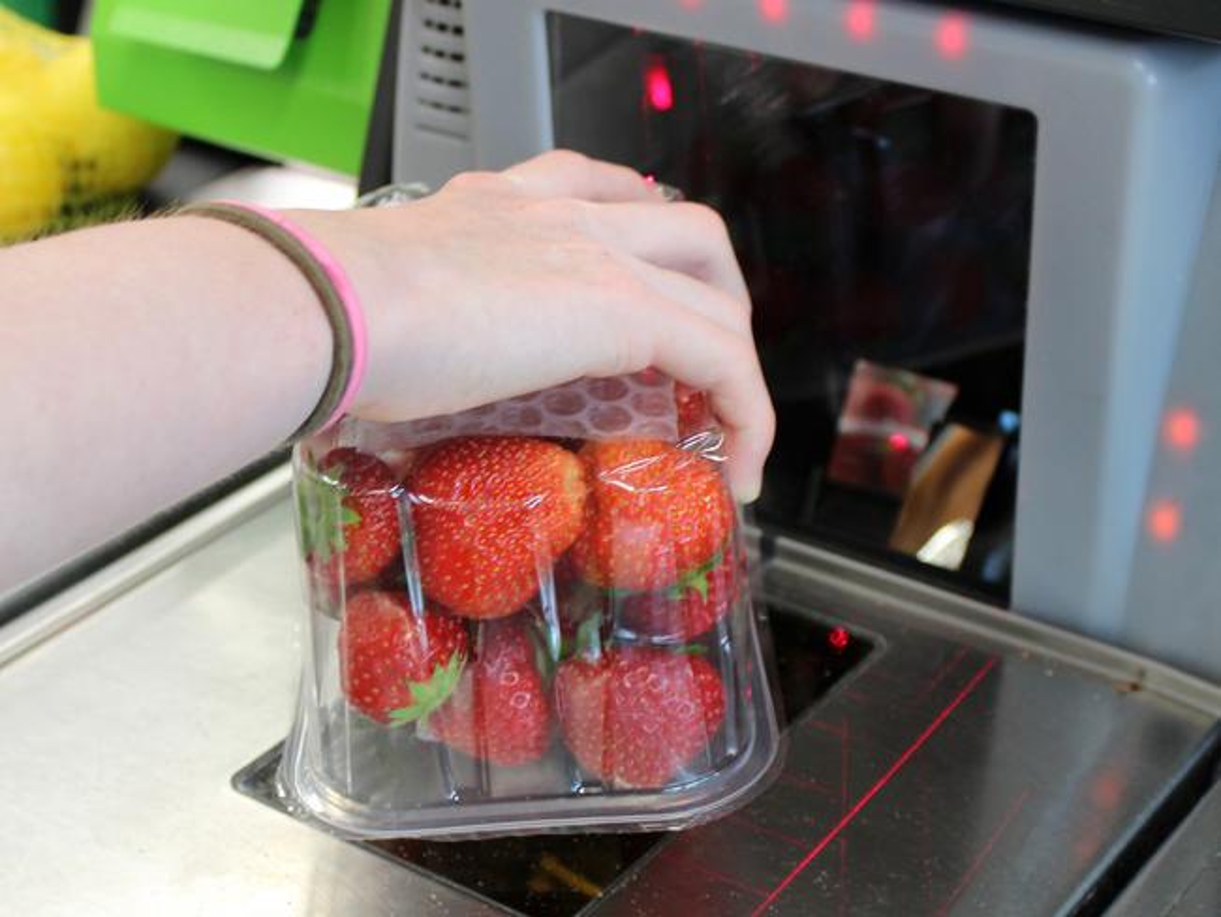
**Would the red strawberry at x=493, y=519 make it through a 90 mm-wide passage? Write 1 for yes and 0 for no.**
1

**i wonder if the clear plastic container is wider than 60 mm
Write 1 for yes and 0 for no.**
1

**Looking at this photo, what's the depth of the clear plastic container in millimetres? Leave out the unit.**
668

